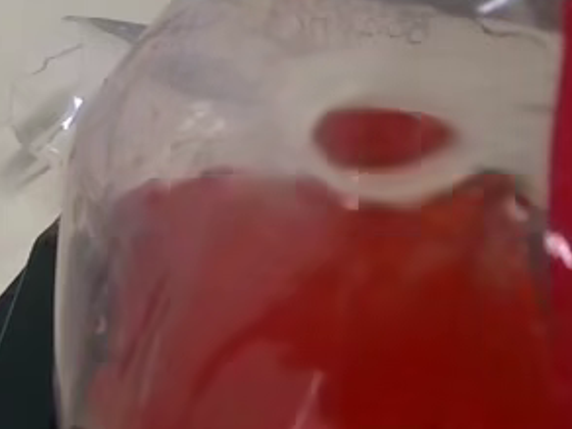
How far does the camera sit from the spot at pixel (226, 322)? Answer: ~96 millimetres
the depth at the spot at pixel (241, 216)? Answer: ~138 millimetres
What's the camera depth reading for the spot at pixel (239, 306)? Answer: ~100 millimetres
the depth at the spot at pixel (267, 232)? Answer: ~134 millimetres
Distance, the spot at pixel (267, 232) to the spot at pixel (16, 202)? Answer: ~154 millimetres
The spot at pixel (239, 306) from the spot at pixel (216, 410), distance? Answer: ~21 millimetres
